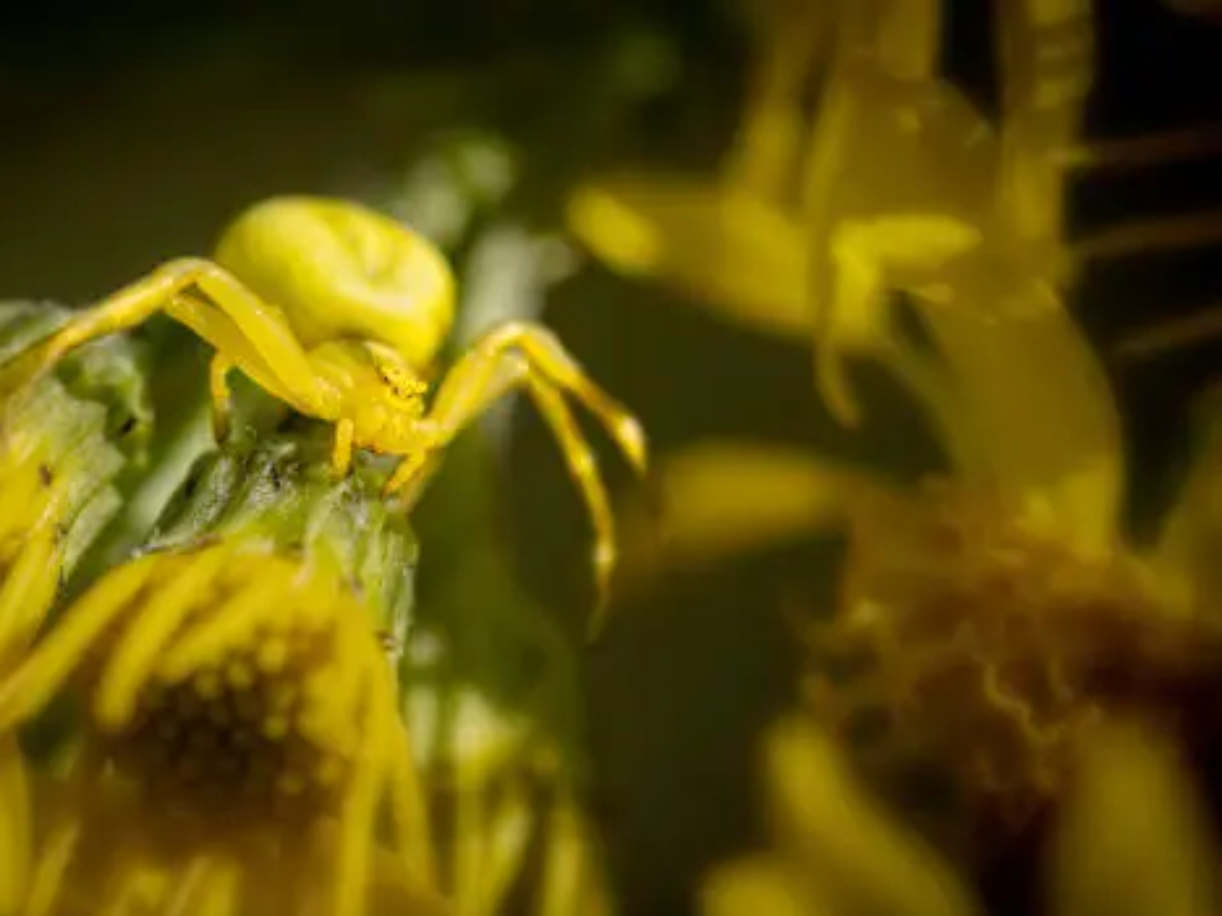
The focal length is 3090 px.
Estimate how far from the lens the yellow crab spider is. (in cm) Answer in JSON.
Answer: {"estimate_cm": 7.7}
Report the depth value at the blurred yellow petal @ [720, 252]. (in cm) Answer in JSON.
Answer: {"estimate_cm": 8.5}
